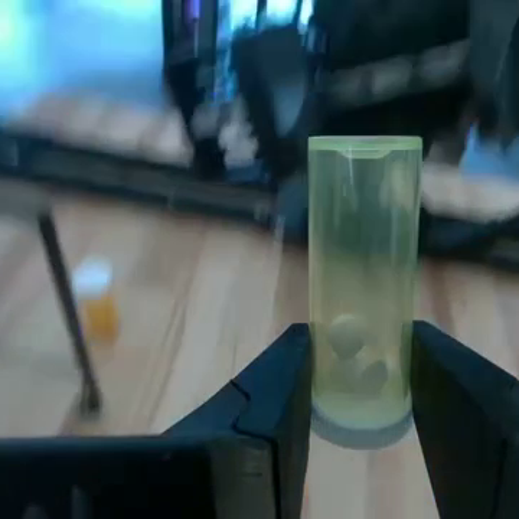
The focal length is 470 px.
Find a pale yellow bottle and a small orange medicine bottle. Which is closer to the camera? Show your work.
Pale yellow bottle: at (364, 167), depth ≈ 8.6 cm
Small orange medicine bottle: at (92, 274), depth ≈ 33.8 cm
Comparison: 8.6 < 33.8
Closer: pale yellow bottle
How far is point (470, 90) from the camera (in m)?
0.178
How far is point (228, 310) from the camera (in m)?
0.412
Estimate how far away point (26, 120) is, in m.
0.546
